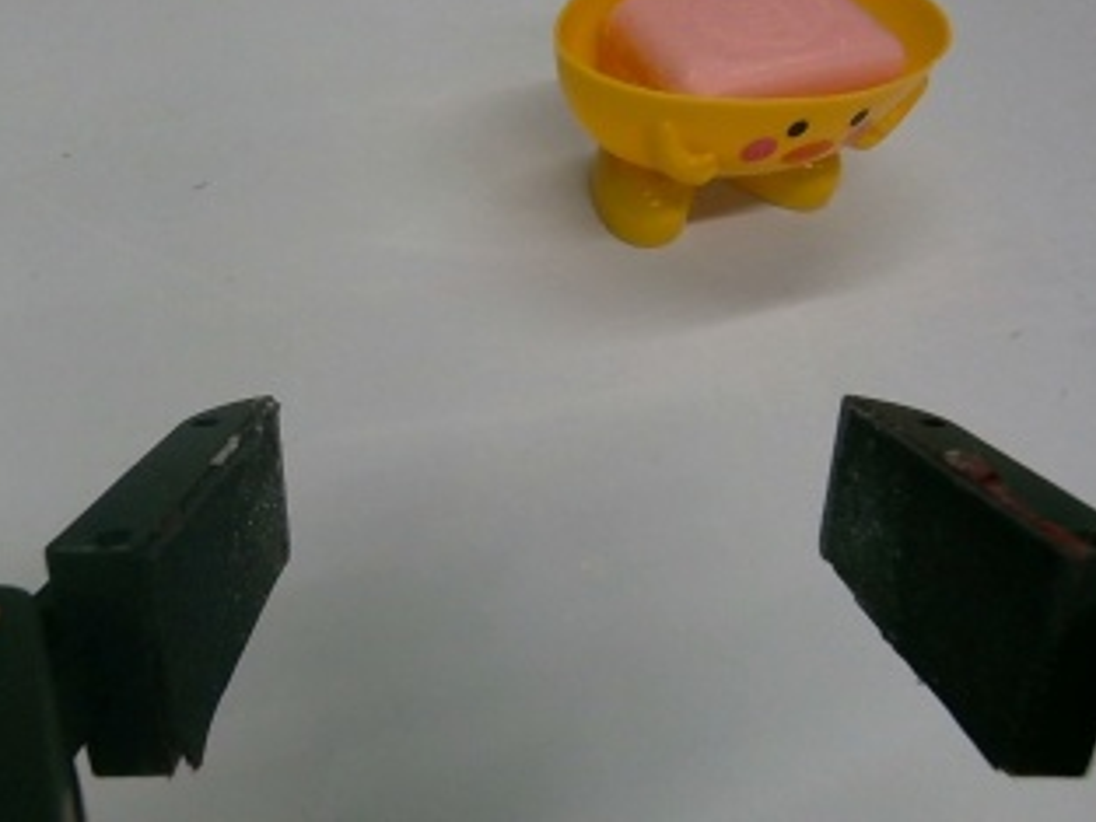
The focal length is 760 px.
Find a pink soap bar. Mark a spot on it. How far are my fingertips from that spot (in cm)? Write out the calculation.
Where the fingertips would meet: pixel (548, 453), depth ~ 11.4 cm
Pink soap bar: pixel (723, 40), depth ~ 21.2 cm
Ahead = object depth - fingertip depth = 21.2 - 11.4 = 9.8 cm
Right of the fingertips ~ 5.7 cm
Down from the fingertips ~ -10.9 cm
Distance = sqrt(ahead**2 + right**2 + down**2) = sqrt(9.8**2 + 5.7**2 + (-10.9)**2) = 15.7 cm
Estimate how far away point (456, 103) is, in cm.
27.3
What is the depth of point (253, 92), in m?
0.265
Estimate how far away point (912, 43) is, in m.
0.237
